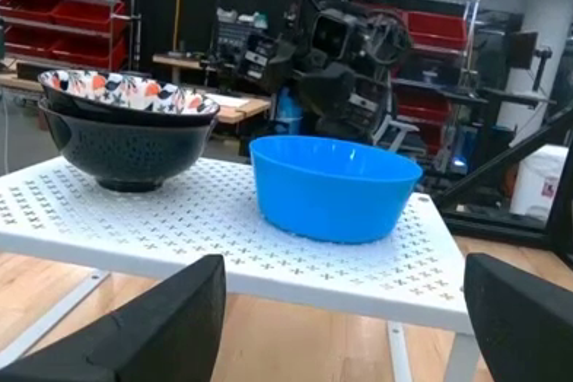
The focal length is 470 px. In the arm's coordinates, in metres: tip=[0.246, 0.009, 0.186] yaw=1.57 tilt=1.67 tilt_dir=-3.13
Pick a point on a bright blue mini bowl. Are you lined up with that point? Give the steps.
Bright blue mini bowl: pixel (334, 184)
Where the gripper would land, going straight down: below the image
Gap right in the image ≈ 0.007 m
Gap up in the image ≈ 0.164 m
Image right, in the arm's axes = (cos(yaw), sin(yaw)) = (cos(1.57), sin(1.57)) = (0.001, 1.000)
Image up, in the arm's axes = (-sin(yaw), cos(yaw)) = (-1.000, 0.001)
Move = gap right × image right + gap up × image up = 0.007 × (0.001, 1.000) + 0.164 × (-1.000, 0.001) = (-0.164, 0.007) m
Goal = tip + move = (0.246, 0.009) + (-0.164, 0.007) = (0.082, 0.016) m
Distance to move = √((-0.164)² + 0.007²) = 0.164 m
Lined up (within 0.02 m)? 0.164 ≥ 0.02, so no
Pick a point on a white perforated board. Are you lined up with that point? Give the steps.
White perforated board: pixel (38, 213)
Where the gripper would land, going straight down: below the image
Gap right in the image ≈ -0.158 m
Gap up in the image ≈ 0.158 m
Image right, in the arm's axes = (cos(yaw), sin(yaw)) = (cos(1.57), sin(1.57)) = (0.001, 1.000)
Image up, in the arm's axes = (-sin(yaw), cos(yaw)) = (-1.000, 0.001)
Move = gap right × image right + gap up × image up = -0.158 × (0.001, 1.000) + 0.158 × (-1.000, 0.001) = (-0.158, -0.158) m
Goal = tip + move = (0.246, 0.009) + (-0.158, -0.158) = (0.088, -0.149) m
Distance to move = √((-0.158)² + (-0.158)²) = 0.223 m
Lined up (within 0.02 m)? 0.223 ≥ 0.02, so no
